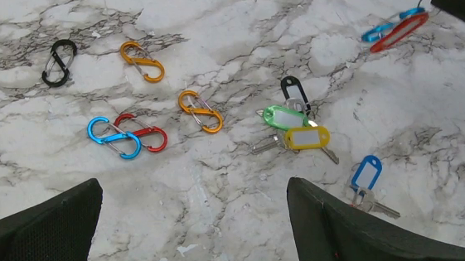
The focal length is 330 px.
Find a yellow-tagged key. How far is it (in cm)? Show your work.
Location: (300, 137)
Edge pixels: (306, 127), (308, 148)
Size in pixels = √((308 − 306)² + (148 − 127)²) = 21 px
True size ≈ 2.2 cm
Depth = focal length × true size ÷ size in pixels = 330 × 2.2 ÷ 21 = 34.6 cm
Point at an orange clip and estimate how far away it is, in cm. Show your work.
Location: (149, 61)
Edge pixels: (123, 44), (161, 79)
Size in pixels = √((161 − 123)² + (79 − 44)²) = 52 px
True size ≈ 5.3 cm
Depth = focal length × true size ÷ size in pixels = 330 × 5.3 ÷ 52 = 33.6 cm
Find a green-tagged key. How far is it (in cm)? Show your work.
Location: (282, 118)
Edge pixels: (263, 111), (307, 126)
Size in pixels = √((307 − 263)² + (126 − 111)²) = 46 px
True size ≈ 4.8 cm
Depth = focal length × true size ÷ size in pixels = 330 × 4.8 ÷ 46 = 34.4 cm
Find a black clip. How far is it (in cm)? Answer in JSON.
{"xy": [64, 41], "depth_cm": 30.6}
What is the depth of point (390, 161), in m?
0.344
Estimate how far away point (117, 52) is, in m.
0.320
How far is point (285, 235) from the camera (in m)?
0.295
